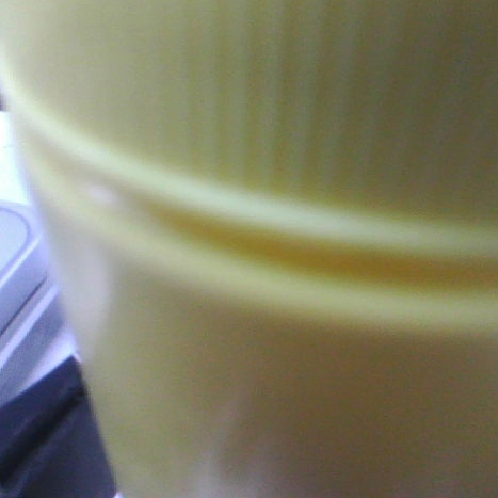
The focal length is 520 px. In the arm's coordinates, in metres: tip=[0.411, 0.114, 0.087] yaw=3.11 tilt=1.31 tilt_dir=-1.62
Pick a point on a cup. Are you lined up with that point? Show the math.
Cup: at (326, 202)
Where the gripper would land, going straight down: (283, 373)
Error right in the image ~ 0.012 m
Error up in the image ~ 0.053 m
Image right, in the arm's axes = (cos(yaw), sin(yaw)) = (cos(3.11), sin(3.11)) = (-1.000, 0.032)
Image up, in the arm's axes = (-sin(yaw), cos(yaw)) = (-0.032, -1.000)
Move = error right * image right + error up * image up = 0.012 * (-1.000, 0.032) + 0.053 * (-0.032, -1.000) = (-0.014, -0.053) m
New position = tip + move = (0.411, 0.114) + (-0.014, -0.053) = (0.397, 0.061) m
Distance to move = sqrt((-0.014)**2 + (-0.053)**2) = 0.055 m
Lined up (within 0.02 m)? 0.055 >= 0.02, so no
